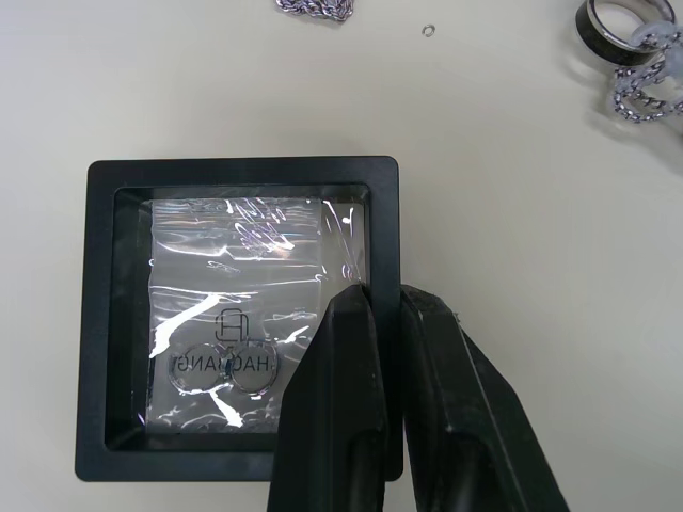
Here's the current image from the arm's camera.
How far from the camera would you say the point at (418, 90) is? [centimetres]

11.2 centimetres

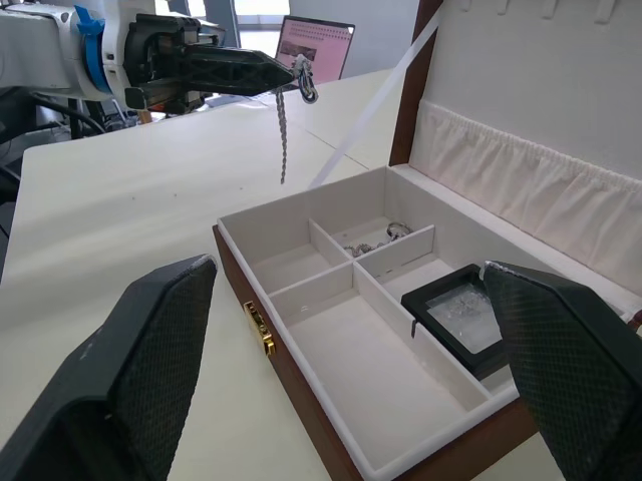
How far from the camera would you say the point at (611, 263) is? [centimetres]

23.2 centimetres

